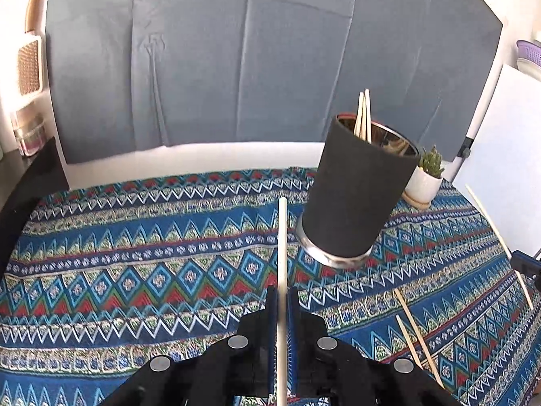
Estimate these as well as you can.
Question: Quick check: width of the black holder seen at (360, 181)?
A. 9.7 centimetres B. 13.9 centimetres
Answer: A.

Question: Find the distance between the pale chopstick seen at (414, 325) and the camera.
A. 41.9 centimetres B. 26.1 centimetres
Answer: B.

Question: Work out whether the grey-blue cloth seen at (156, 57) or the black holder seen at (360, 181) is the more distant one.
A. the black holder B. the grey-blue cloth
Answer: B.

